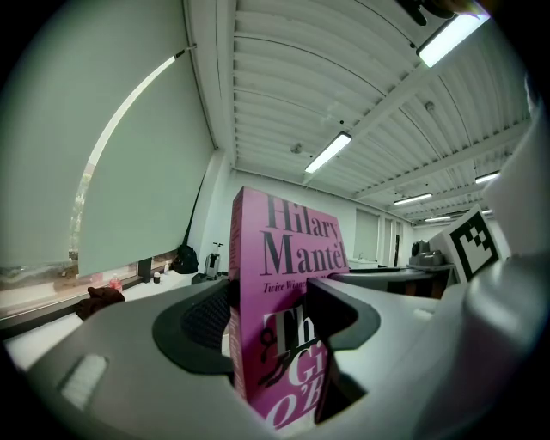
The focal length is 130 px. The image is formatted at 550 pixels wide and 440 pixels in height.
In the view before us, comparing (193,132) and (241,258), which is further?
(193,132)

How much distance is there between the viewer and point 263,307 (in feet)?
0.267

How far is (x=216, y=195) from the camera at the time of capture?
2417 mm

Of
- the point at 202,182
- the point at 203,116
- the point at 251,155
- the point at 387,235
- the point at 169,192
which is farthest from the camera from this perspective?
the point at 387,235

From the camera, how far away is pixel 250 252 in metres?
0.092

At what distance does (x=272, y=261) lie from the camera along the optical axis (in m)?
0.096

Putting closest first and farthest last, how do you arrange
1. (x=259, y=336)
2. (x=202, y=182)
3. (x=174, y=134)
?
(x=259, y=336), (x=174, y=134), (x=202, y=182)

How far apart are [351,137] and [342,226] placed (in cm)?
288.8

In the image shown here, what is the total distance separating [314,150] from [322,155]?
1.747ft

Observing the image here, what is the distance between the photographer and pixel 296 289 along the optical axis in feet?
0.316

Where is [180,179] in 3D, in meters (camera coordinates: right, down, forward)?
(-1.088, -0.465, 1.357)

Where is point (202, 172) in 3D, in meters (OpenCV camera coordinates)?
(-1.144, -0.767, 1.991)

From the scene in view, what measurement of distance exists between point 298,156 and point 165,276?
312.8 centimetres

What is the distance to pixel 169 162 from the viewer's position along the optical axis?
1.060 m

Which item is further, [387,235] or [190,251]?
[387,235]

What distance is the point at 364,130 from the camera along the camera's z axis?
1.345 metres

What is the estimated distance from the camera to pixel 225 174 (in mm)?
2749

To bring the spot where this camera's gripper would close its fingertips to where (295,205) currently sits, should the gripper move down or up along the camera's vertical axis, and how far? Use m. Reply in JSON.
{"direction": "up", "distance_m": 0.064}

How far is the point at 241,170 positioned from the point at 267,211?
3.422 metres

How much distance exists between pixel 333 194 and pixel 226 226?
10.513 ft

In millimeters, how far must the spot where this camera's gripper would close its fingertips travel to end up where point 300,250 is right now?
31

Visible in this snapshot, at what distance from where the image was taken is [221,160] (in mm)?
2223

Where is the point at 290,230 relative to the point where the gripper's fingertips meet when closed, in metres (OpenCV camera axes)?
(0.010, -0.042, 0.000)

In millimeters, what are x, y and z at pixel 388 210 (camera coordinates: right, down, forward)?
(4534, -283, 3963)

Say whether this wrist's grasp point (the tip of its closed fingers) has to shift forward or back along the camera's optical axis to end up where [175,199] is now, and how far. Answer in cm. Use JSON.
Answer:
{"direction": "forward", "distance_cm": 126.5}

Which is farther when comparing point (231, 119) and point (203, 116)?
point (231, 119)
